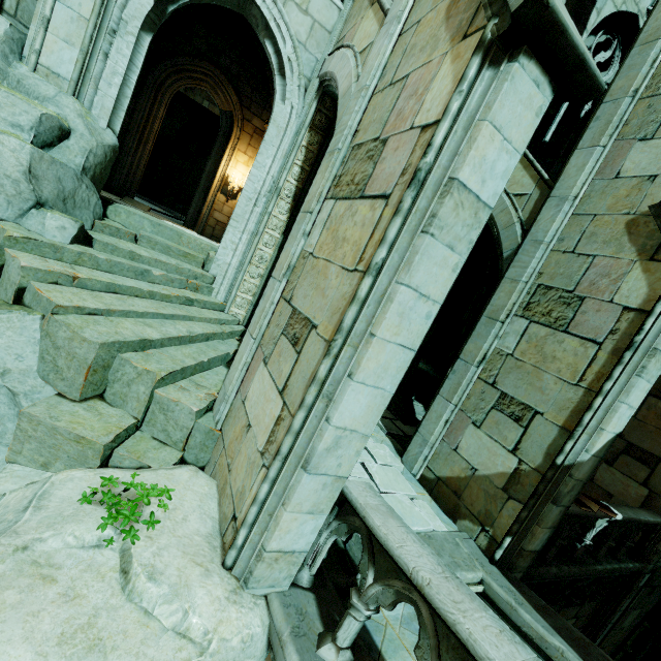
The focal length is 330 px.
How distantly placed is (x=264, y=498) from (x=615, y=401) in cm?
483

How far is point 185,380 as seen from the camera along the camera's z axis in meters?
5.09

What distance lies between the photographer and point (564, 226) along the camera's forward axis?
5.86 metres

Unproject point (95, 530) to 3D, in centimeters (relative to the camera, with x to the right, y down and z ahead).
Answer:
(-203, 173, 285)

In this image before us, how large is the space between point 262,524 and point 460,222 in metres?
3.04

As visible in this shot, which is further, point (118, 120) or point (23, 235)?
point (118, 120)

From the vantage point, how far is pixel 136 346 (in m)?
4.69

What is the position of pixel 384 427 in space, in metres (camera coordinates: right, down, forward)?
(1.37, 2.44, 8.37)

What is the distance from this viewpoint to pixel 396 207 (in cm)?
268

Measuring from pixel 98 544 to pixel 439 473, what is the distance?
548 cm

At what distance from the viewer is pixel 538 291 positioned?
232 inches

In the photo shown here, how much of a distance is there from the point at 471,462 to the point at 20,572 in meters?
5.95

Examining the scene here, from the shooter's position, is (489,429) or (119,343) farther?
(489,429)

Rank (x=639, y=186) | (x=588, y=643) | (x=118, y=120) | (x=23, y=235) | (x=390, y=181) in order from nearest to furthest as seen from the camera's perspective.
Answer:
(x=390, y=181)
(x=588, y=643)
(x=23, y=235)
(x=639, y=186)
(x=118, y=120)

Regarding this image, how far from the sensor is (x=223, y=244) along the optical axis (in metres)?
7.52

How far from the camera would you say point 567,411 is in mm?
4930

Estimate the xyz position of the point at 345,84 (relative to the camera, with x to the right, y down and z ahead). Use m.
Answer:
(0.23, -3.75, 5.03)

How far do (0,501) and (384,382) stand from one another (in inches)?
152

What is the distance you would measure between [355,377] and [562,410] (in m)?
4.14

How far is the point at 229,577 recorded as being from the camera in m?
2.97

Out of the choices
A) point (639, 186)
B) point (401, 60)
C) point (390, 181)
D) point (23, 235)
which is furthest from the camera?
point (639, 186)

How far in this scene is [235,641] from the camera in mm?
2594

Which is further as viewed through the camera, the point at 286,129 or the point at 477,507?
the point at 286,129
